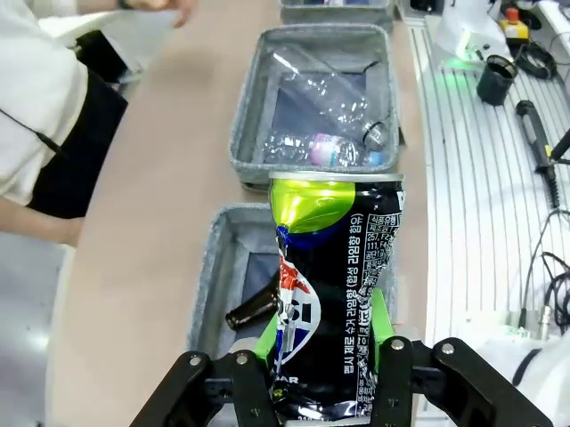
Input: What's the z-distance of pixel x=440, y=224 from the camera? Answer in inches. Number only.
Output: 22.6
Input: Length of the straight line joining the black can @ x=334, y=294 and pixel x=182, y=302? Answer in inches. Number only.
Output: 15.3
Input: Please report the distance between the lens and the black can @ x=334, y=294. Answer in inches. Number only.
Output: 4.0
